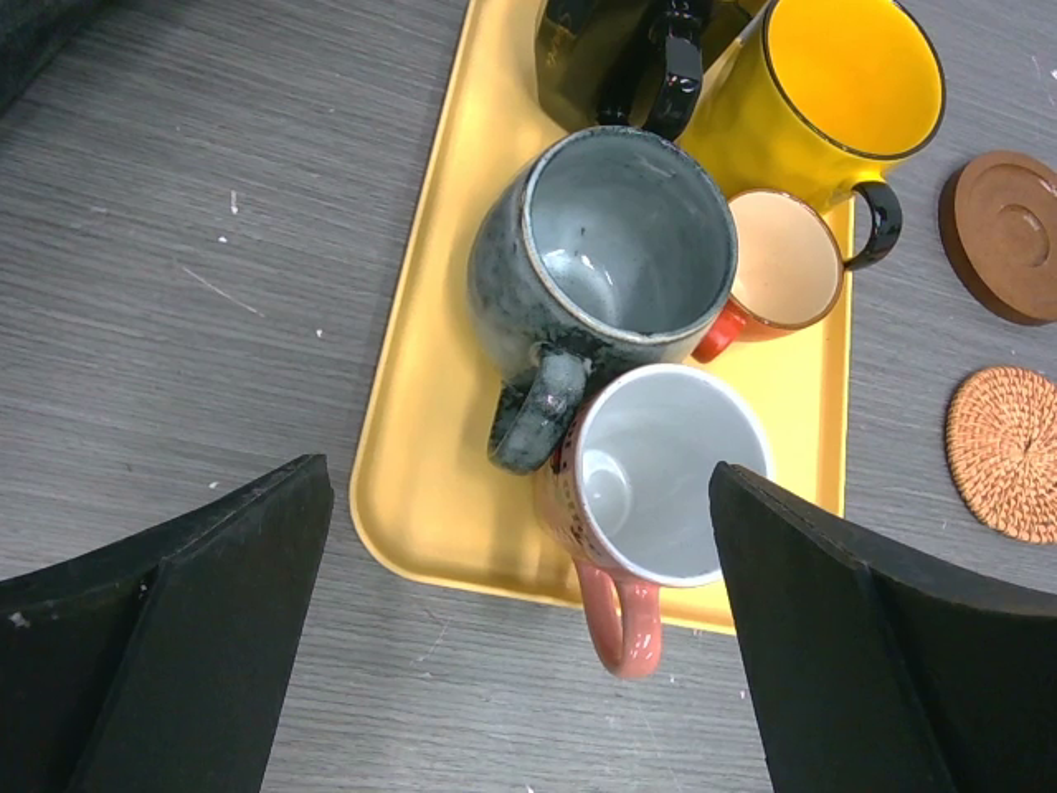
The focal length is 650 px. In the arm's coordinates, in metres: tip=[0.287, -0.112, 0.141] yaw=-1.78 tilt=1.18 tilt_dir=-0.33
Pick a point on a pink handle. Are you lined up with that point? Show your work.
Pink handle: pixel (630, 640)
Where the gripper would land if lowered straight down: (434, 518)
Gap right in the picture ≈ 0.053 m
Gap up in the picture ≈ -0.041 m
Picture right, in the arm's axes = (cos(yaw), sin(yaw)) = (cos(-1.78), sin(-1.78)) = (-0.208, -0.978)
Picture up, in the arm's axes = (-sin(yaw), cos(yaw)) = (0.978, -0.208)
Move = gap right × picture right + gap up × picture up = 0.053 × (-0.208, -0.978) + (-0.041) × (0.978, -0.208) = (-0.051, -0.043) m
Goal = tip + move = (0.287, -0.112) + (-0.051, -0.043) = (0.236, -0.155) m
Distance to move = √((-0.051)² + (-0.043)²) = 0.067 m
Lined up (within 0.02 m)? 0.067 ≥ 0.02, so no
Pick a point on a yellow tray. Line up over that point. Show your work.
Yellow tray: pixel (438, 516)
Where the gripper would land if lowered straight down: (434, 518)
Gap right in the picture ≈ 0.002 m
Gap up in the picture ≈ 0.001 m
Picture right, in the arm's axes = (cos(yaw), sin(yaw)) = (cos(-1.78), sin(-1.78)) = (-0.208, -0.978)
Picture up, in the arm's axes = (-sin(yaw), cos(yaw)) = (0.978, -0.208)
Move = gap right × picture right + gap up × picture up = 0.002 × (-0.208, -0.978) + 0.001 × (0.978, -0.208) = (0.001, -0.002) m
Goal = tip + move = (0.287, -0.112) + (0.001, -0.002) = (0.288, -0.114) m
Distance to move = √(0.001² + (-0.002)²) = 0.002 m
Lined up already (within 0.02 m)? 0.002 < 0.02, so yes
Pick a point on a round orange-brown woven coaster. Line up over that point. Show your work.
Round orange-brown woven coaster: pixel (1003, 408)
Where the gripper would land if lowered straight down: (434, 518)
Gap right in the picture ≈ 0.307 m
Gap up in the picture ≈ 0.069 m
Picture right, in the arm's axes = (cos(yaw), sin(yaw)) = (cos(-1.78), sin(-1.78)) = (-0.208, -0.978)
Picture up, in the arm's axes = (-sin(yaw), cos(yaw)) = (0.978, -0.208)
Move = gap right × picture right + gap up × picture up = 0.307 × (-0.208, -0.978) + 0.069 × (0.978, -0.208) = (0.004, -0.315) m
Goal = tip + move = (0.287, -0.112) + (0.004, -0.315) = (0.291, -0.427) m
Distance to move = √(0.004² + (-0.315)²) = 0.315 m
Lined up already (within 0.02 m)? 0.315 ≥ 0.02, so no
